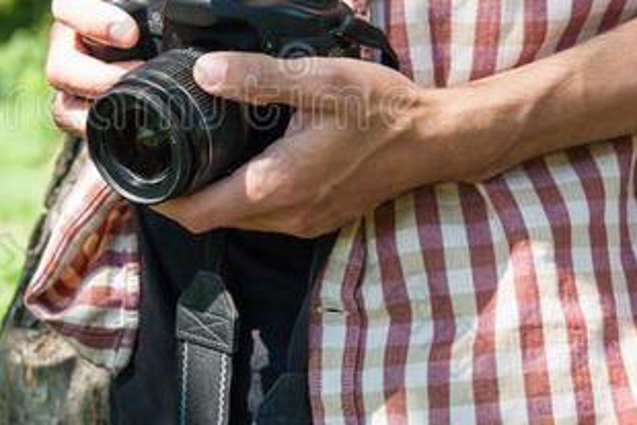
width across the camera lens near (x=173, y=130) (inches):
2.7
the camera lens near (x=173, y=130) depth (from camera) (inches):
35.4
distance camera to the black dslr camera (inches):
37.6
